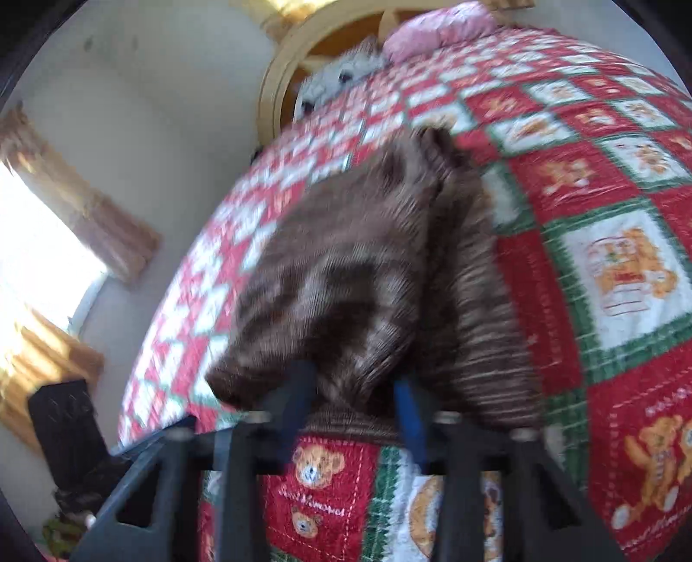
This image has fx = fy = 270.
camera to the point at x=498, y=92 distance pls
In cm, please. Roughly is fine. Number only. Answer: 26
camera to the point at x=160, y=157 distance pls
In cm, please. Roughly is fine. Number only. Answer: 140
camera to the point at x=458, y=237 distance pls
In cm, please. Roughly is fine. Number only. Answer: 13
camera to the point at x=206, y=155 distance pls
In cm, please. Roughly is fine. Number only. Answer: 174
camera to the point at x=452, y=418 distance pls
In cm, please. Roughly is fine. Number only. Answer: 7
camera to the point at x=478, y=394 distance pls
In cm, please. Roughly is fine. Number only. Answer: 9
